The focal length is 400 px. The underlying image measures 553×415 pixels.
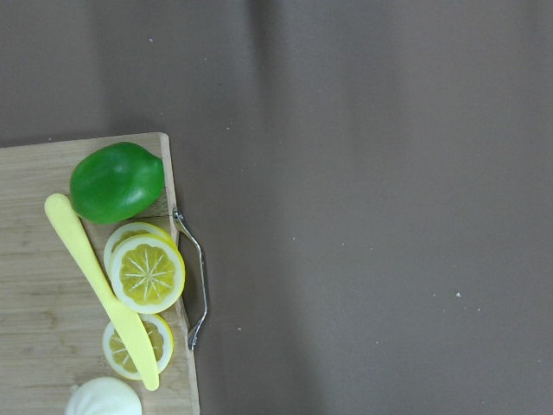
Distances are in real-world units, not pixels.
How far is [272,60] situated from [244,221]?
128mm

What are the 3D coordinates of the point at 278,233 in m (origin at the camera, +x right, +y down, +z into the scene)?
(0.001, 0.022, 0.322)

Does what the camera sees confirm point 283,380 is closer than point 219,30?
No

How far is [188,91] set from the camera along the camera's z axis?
0.317m

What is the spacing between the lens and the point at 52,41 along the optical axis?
32.2 centimetres

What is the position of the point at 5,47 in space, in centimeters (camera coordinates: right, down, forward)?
(-22.3, -13.1, 32.6)

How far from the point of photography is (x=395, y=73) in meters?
0.302

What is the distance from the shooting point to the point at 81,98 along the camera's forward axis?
1.066 ft

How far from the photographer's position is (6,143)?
0.335 meters

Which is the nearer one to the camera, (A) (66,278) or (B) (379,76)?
(B) (379,76)

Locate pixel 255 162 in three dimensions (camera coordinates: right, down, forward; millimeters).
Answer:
(-18, -35, 318)

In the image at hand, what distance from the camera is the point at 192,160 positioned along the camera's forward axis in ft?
1.057

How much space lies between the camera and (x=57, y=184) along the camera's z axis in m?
0.318

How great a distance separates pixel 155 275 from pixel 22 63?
207 mm

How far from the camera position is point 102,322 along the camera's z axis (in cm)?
32.6

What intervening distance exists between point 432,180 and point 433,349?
13.6cm

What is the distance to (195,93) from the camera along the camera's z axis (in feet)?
1.039

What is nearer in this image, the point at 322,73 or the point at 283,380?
the point at 322,73

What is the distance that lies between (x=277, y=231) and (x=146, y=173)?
0.111 meters

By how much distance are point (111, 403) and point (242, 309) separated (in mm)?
121

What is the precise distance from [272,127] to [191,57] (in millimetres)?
84
